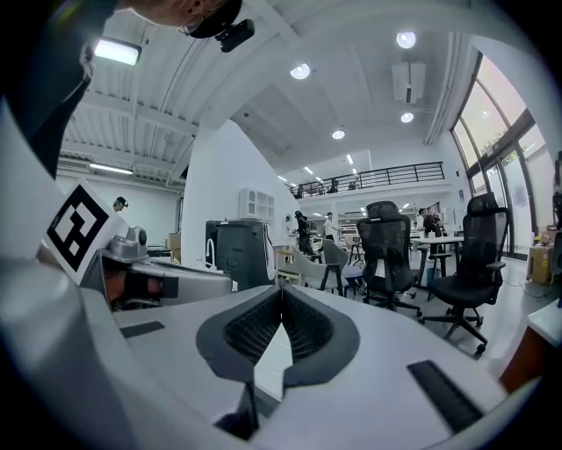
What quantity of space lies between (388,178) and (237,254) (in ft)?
20.71

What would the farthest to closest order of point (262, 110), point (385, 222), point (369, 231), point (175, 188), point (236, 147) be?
point (262, 110)
point (175, 188)
point (236, 147)
point (369, 231)
point (385, 222)

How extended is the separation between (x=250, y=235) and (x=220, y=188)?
5.296ft

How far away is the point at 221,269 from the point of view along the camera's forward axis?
1498mm

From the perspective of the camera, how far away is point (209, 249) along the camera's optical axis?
1568mm

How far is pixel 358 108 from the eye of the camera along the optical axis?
12.707 ft

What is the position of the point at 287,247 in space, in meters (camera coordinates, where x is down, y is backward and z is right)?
(0.713, -3.722, 0.159)

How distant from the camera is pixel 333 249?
1.37 m

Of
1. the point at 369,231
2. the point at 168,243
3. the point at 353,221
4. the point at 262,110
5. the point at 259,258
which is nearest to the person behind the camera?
the point at 369,231

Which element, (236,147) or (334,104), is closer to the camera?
(236,147)

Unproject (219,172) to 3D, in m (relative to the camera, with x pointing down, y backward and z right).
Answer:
(-1.016, -2.493, -1.289)

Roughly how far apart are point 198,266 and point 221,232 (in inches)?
19.19

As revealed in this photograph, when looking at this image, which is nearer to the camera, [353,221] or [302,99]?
[302,99]

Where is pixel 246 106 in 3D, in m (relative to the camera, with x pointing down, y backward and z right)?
(-4.709, -4.331, -1.453)

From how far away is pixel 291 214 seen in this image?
4.75 meters

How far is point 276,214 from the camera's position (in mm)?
3982

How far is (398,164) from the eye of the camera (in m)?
4.43

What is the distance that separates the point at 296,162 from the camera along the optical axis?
727.7 cm

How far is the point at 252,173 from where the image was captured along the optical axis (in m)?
3.39

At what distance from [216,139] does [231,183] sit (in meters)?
1.17

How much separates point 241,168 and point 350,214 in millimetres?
5720

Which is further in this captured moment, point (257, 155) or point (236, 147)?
point (257, 155)

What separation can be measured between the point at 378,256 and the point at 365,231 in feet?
0.84
